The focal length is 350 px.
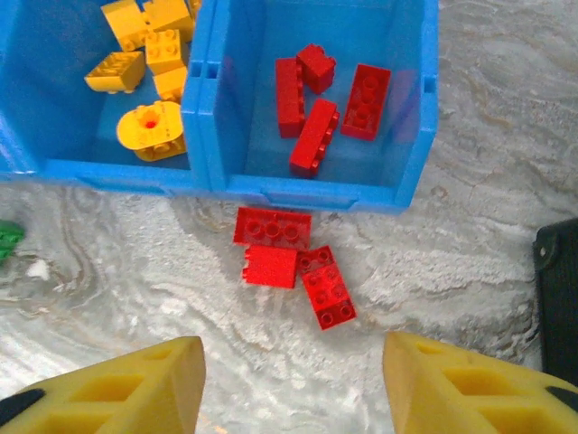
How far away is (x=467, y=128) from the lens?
1.097 feet

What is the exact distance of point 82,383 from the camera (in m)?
0.067

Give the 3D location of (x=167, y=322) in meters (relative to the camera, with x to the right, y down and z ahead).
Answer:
(-0.108, 0.092, 0.309)

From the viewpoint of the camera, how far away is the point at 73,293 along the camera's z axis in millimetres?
318

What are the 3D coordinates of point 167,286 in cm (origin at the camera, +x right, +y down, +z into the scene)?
(-11.0, 6.2, 31.6)

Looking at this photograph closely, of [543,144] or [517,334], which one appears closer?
[517,334]

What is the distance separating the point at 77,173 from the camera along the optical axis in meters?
0.282

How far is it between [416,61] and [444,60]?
13.8cm

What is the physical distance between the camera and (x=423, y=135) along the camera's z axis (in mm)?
220

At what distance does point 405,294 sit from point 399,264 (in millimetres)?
26

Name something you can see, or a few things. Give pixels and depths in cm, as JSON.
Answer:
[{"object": "black case", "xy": [555, 298], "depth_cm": 26.7}]

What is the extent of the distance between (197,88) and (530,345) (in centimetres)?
33.0

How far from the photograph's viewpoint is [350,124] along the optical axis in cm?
32.7

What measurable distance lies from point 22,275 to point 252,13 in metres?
0.317

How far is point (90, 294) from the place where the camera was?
1.041 ft

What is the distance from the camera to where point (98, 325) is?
0.311 meters

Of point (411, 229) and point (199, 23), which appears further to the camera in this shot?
point (411, 229)

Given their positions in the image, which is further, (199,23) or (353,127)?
(353,127)
